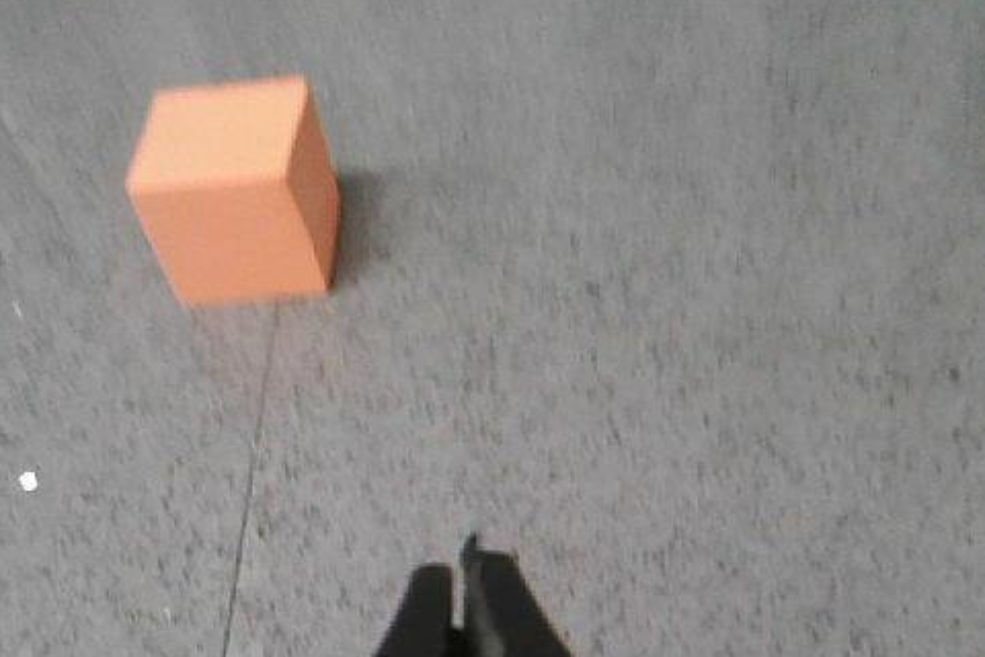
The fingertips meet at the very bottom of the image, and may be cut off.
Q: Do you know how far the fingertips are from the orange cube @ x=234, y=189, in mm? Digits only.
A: 271
